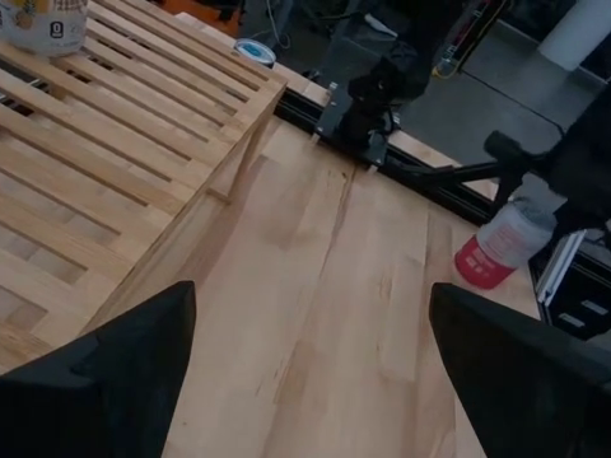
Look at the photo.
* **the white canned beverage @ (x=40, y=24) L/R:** left
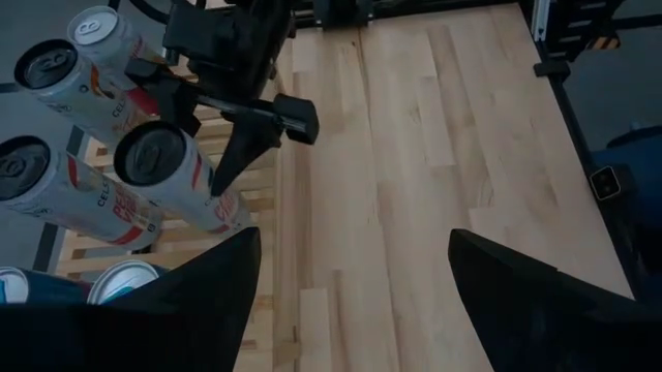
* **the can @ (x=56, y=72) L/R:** left
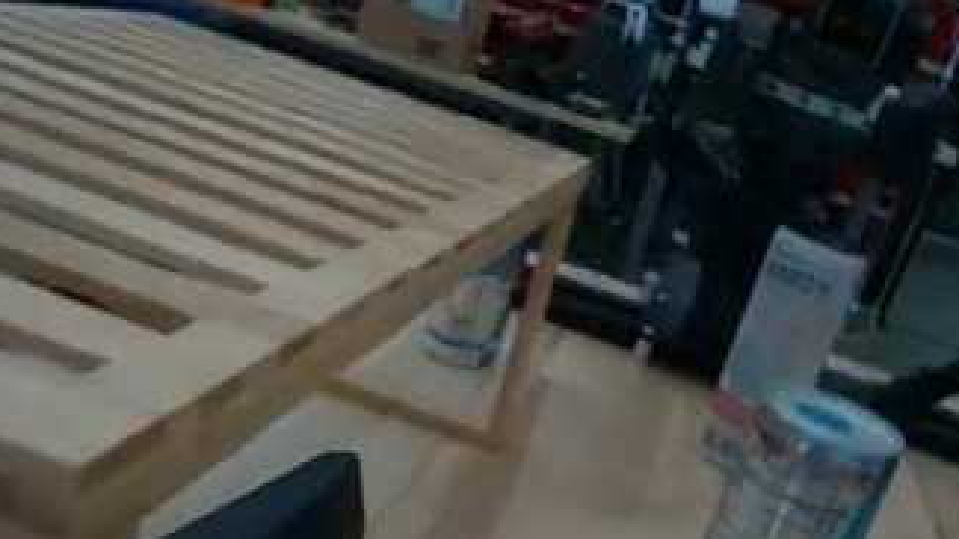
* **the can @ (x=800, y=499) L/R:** right
